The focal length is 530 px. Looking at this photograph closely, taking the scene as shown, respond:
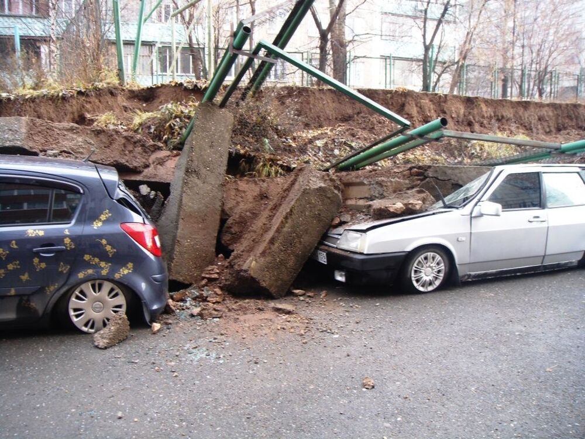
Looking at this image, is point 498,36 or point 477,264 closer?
point 477,264

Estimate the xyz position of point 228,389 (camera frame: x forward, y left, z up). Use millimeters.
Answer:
(3984, 484, -1285)

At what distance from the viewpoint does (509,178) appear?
7.11 meters

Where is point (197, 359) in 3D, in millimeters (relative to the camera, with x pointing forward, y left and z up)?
(4527, 817, -1199)

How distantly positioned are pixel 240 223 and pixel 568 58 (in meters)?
24.2

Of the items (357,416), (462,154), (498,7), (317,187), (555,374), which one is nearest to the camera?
(357,416)

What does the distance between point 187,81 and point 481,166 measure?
5994mm

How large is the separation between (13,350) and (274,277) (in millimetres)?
2743

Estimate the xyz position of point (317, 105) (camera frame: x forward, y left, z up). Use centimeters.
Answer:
(1228, -58, 265)

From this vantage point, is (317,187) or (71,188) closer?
(71,188)

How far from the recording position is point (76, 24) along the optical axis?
453 inches

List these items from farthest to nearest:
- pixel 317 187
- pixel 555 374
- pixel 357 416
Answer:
pixel 317 187 → pixel 555 374 → pixel 357 416

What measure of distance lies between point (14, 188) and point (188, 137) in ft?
10.7

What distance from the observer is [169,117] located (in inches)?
363

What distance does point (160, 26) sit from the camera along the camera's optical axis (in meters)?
22.1

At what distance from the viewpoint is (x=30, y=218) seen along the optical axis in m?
4.67

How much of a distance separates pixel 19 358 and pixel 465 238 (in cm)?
507

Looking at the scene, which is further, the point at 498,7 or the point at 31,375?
the point at 498,7

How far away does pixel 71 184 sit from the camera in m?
4.82

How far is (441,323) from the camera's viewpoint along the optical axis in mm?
5422

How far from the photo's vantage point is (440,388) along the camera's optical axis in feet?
13.2

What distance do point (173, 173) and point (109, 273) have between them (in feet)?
11.2

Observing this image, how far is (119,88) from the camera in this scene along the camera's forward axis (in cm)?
1030
